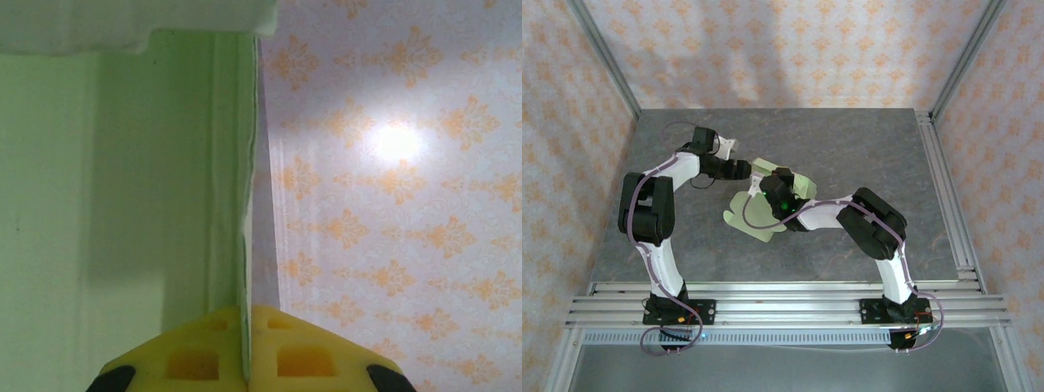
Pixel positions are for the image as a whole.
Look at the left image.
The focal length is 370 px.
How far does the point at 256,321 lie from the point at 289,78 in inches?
14.96

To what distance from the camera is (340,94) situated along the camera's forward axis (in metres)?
0.417

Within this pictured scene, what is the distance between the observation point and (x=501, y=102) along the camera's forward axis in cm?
38.0

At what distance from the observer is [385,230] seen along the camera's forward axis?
481mm

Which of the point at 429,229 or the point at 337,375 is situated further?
the point at 429,229

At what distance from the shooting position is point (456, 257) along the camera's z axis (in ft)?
1.550

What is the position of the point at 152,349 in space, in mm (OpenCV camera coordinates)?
(-20, 29, 70)

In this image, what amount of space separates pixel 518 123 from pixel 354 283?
11.01 inches

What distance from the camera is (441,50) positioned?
1.223 feet

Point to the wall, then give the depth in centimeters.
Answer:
(415,244), 48.0 centimeters

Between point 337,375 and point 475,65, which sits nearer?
point 337,375

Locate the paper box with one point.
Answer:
(36, 197)

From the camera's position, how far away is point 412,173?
0.439 metres

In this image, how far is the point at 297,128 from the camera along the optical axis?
449 millimetres

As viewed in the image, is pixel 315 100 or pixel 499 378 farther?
pixel 499 378

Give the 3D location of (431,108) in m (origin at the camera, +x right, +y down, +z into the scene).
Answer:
(0.183, -0.094, 0.400)

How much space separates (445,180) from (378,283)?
0.568 feet

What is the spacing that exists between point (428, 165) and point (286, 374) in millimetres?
408

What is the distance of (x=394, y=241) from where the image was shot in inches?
19.15
